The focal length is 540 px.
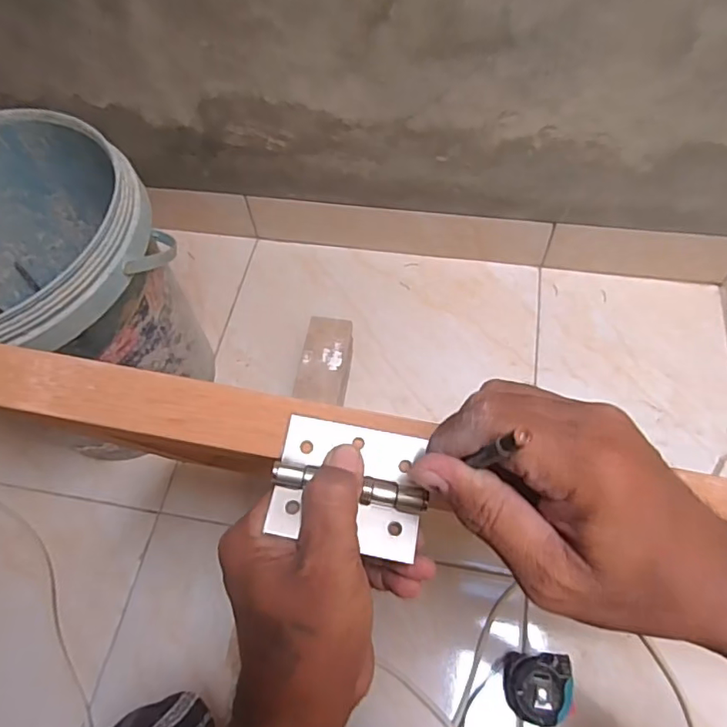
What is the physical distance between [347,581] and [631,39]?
634 mm

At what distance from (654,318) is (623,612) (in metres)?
0.760

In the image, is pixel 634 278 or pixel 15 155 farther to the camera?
pixel 634 278

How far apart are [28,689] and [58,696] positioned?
4.2 cm

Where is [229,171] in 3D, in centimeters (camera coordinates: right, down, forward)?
(-21.2, -30.5, 85.4)

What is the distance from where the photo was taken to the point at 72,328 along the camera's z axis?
508 millimetres

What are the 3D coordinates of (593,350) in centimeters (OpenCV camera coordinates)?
(35.3, -2.1, 82.6)

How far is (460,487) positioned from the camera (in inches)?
8.81

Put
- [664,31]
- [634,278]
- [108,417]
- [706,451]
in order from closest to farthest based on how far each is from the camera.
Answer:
[108,417]
[664,31]
[706,451]
[634,278]

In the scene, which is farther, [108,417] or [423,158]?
[423,158]

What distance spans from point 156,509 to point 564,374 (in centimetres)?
61.8

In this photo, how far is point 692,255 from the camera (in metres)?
0.835

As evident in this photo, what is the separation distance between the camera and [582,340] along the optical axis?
838mm

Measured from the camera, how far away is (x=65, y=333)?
0.505m

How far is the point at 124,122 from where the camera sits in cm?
80.3

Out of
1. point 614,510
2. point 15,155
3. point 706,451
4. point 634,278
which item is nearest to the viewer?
point 614,510

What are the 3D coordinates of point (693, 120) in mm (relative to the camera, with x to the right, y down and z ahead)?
(396, -291, 646)

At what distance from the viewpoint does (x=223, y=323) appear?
2.920 ft

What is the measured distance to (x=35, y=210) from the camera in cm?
70.2

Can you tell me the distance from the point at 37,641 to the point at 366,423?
2.165 ft

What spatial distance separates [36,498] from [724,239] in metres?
1.070

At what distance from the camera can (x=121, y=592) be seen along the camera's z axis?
702mm

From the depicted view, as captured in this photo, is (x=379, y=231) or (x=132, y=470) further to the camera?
(x=379, y=231)
